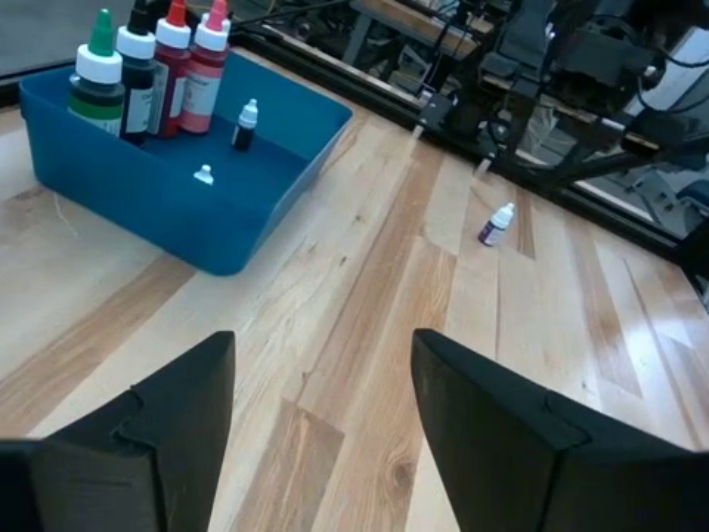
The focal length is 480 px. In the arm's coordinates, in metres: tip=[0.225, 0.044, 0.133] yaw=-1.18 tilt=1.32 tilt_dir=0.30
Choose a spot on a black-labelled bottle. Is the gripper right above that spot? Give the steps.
Black-labelled bottle: at (95, 102)
Where the gripper would land: below the picture
Gap right in the picture ≈ -0.122 m
Gap up in the picture ≈ 0.239 m
Picture right, in the arm's axes = (cos(yaw), sin(yaw)) = (cos(-1.18), sin(-1.18)) = (0.381, -0.925)
Picture up, in the arm's axes = (-sin(yaw), cos(yaw)) = (0.925, 0.381)
Move = gap right × picture right + gap up × picture up = -0.122 × (0.381, -0.925) + 0.239 × (0.925, 0.381) = (0.175, 0.204) m
Target = tip + move = (0.225, 0.044) + (0.175, 0.204) = (0.400, 0.248) m
Distance to move = √(0.175² + 0.204²) = 0.269 m
Lined up (within 0.02 m)? 0.269 ≥ 0.02, so no
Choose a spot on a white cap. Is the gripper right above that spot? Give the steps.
White cap: at (98, 68)
Where the gripper would land: below the picture
Gap right in the picture ≈ -0.124 m
Gap up in the picture ≈ 0.238 m
Picture right, in the arm's axes = (cos(yaw), sin(yaw)) = (cos(-1.18), sin(-1.18)) = (0.381, -0.925)
Picture up, in the arm's axes = (-sin(yaw), cos(yaw)) = (0.925, 0.381)
Move = gap right × picture right + gap up × picture up = -0.124 × (0.381, -0.925) + 0.238 × (0.925, 0.381) = (0.173, 0.205) m
Target = tip + move = (0.225, 0.044) + (0.173, 0.205) = (0.398, 0.249) m
Distance to move = √(0.173² + 0.205²) = 0.268 m
Lined up (within 0.02 m)? 0.268 ≥ 0.02, so no
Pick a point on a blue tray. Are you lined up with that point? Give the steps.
Blue tray: at (207, 222)
Where the gripper would land: below the picture
Gap right in the picture ≈ -0.031 m
Gap up in the picture ≈ 0.185 m
Picture right, in the arm's axes = (cos(yaw), sin(yaw)) = (cos(-1.18), sin(-1.18)) = (0.381, -0.925)
Picture up, in the arm's axes = (-sin(yaw), cos(yaw)) = (0.925, 0.381)
Move = gap right × picture right + gap up × picture up = -0.031 × (0.381, -0.925) + 0.185 × (0.925, 0.381) = (0.159, 0.099) m
Target = tip + move = (0.225, 0.044) + (0.159, 0.099) = (0.384, 0.143) m
Distance to move = √(0.159² + 0.099²) = 0.187 m
Lined up (within 0.02 m)? 0.187 ≥ 0.02, so no
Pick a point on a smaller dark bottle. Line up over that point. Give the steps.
Smaller dark bottle: at (242, 138)
Where the gripper would land: below the picture
Gap right in the picture ≈ -0.019 m
Gap up in the picture ≈ 0.383 m
Picture right, in the arm's axes = (cos(yaw), sin(yaw)) = (cos(-1.18), sin(-1.18)) = (0.381, -0.925)
Picture up, in the arm's axes = (-sin(yaw), cos(yaw)) = (0.925, 0.381)
Move = gap right × picture right + gap up × picture up = -0.019 × (0.381, -0.925) + 0.383 × (0.925, 0.381) = (0.347, 0.163) m
Target = tip + move = (0.225, 0.044) + (0.347, 0.163) = (0.572, 0.207) m
Distance to move = √(0.347² + 0.163²) = 0.383 m
Already lined up (within 0.02 m)? 0.383 ≥ 0.02, so no
